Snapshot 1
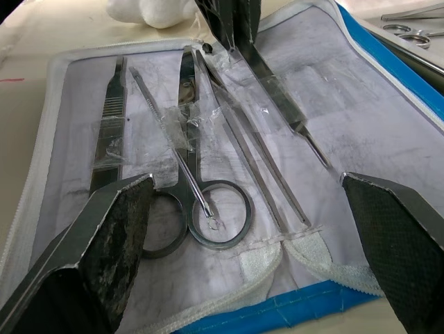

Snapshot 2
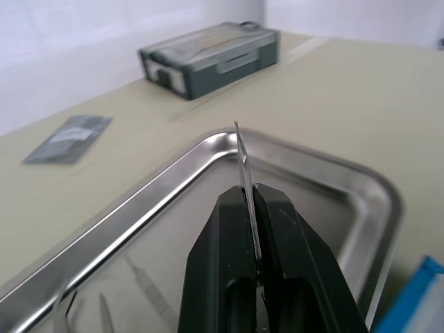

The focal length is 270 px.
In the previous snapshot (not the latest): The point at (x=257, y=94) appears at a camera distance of 13.3 centimetres.
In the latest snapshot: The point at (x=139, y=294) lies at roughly 19.2 centimetres from the camera.
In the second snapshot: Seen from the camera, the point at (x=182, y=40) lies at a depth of 51.5 centimetres.
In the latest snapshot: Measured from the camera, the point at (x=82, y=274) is 21.1 centimetres away.
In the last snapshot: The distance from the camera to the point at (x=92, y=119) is 43.2 centimetres.
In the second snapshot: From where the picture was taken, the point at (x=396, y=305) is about 14.2 centimetres away.
